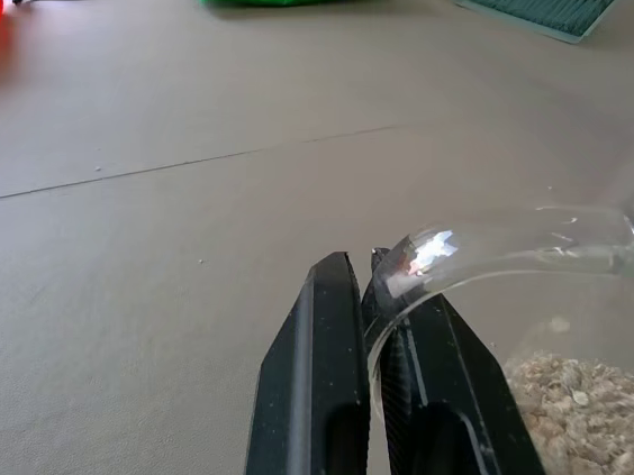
How far away does the oatmeal @ (595, 428) sit from the point where this was shot? Use inches. Roughly is fine.
5 inches.

How far away does the surface at (10, 51) sit from the point where this was shot? Use inches. Roughly is fine.
11 inches.

How far away does the surface at (305, 18) sit from the point where this was shot? Use inches. Roughly is fine.
14 inches.

How far away does the surface at (79, 297) sit from the point where this was shot? Use inches. Roughly is fine.
6 inches.

How far away does the surface at (243, 23) sit from the point where this was shot? Use inches. Roughly is fine.
13 inches.

How far away does the surface at (223, 72) sit from the point where this was shot? Use inches. Roughly is fine.
11 inches.

